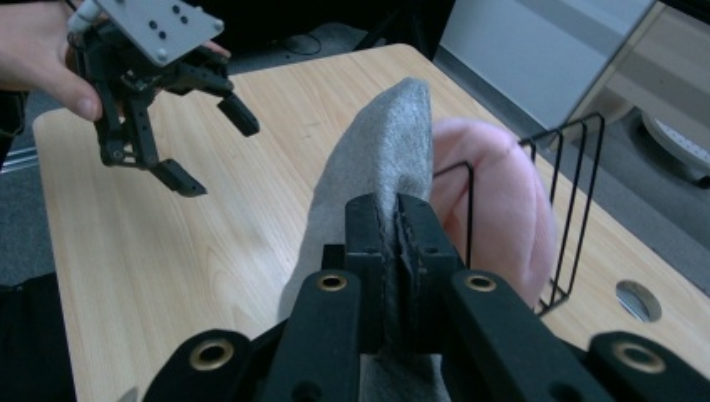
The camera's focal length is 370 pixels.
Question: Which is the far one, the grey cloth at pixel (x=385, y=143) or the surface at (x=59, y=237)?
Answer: the surface at (x=59, y=237)

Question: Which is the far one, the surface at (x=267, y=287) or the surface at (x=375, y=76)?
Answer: the surface at (x=375, y=76)

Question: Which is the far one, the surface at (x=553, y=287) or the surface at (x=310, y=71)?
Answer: the surface at (x=310, y=71)

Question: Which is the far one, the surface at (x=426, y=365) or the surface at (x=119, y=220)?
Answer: the surface at (x=119, y=220)

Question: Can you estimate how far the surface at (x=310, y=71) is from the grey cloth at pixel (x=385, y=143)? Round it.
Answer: 52 cm

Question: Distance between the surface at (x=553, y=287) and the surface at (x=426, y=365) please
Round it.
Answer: 37 cm

